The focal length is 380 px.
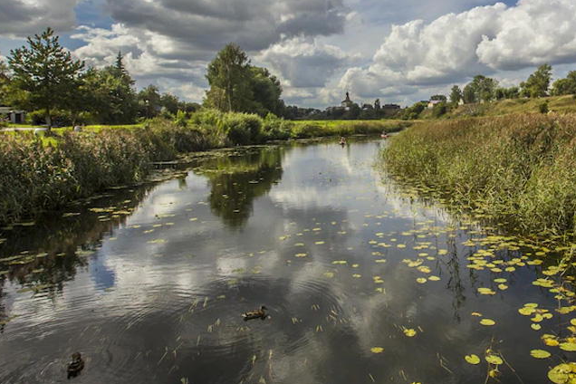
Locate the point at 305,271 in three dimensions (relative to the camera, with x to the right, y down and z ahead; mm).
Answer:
(292, 1327, 6287)

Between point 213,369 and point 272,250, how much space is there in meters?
3.71

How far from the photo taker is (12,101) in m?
26.5

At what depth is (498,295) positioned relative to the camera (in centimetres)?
525

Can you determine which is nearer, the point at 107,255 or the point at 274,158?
the point at 107,255

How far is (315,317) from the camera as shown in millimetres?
4779

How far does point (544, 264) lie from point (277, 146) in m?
33.8

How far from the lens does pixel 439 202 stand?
1092 centimetres

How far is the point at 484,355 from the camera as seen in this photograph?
155 inches

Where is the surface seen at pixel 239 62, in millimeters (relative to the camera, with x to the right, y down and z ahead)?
(-7896, -21105, 60820)

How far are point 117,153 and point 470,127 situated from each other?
1560cm

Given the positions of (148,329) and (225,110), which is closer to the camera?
(148,329)

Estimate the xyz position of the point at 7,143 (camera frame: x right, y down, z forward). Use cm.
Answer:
(-819, -142, 1071)

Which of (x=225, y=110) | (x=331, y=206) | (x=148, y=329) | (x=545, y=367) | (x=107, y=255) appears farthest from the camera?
(x=225, y=110)

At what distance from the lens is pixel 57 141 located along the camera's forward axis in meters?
13.0

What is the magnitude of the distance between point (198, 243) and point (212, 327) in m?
3.61

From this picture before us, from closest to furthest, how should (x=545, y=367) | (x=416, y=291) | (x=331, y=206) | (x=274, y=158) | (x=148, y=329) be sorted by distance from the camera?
(x=545, y=367)
(x=148, y=329)
(x=416, y=291)
(x=331, y=206)
(x=274, y=158)

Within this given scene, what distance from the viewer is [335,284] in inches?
225

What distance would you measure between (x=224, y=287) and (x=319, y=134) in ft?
178

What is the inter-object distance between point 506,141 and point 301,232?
23.4 feet

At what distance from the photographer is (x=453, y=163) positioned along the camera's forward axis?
43.1ft

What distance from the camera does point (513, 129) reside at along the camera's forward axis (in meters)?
12.2

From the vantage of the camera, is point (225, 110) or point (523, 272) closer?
point (523, 272)
